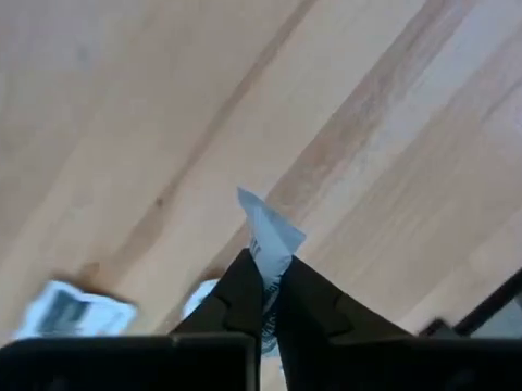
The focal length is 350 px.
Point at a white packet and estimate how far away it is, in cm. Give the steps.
Position in the image: (69, 313)
Edge pixels: (26, 309), (134, 306)
Span in the image = √((134 - 26)² + (309 - 306)²) = 108 px
Actual span ≈ 5.9 cm
Depth = focal length × actual span / span in the image = 350 × 5.9 / 108 = 19.1 cm
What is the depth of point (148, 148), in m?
0.167
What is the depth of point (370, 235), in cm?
20.5
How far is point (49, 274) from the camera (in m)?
0.188
